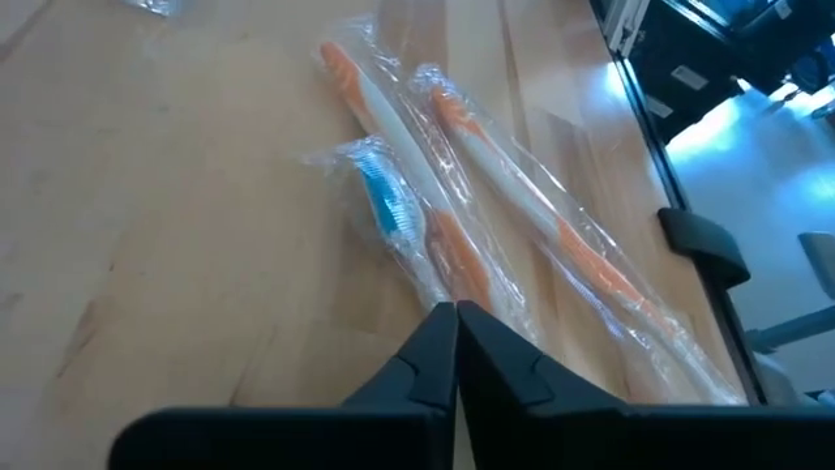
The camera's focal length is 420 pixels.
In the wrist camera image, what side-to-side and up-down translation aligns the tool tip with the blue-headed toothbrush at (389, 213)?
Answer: left by 1.9 cm / up by 2.0 cm
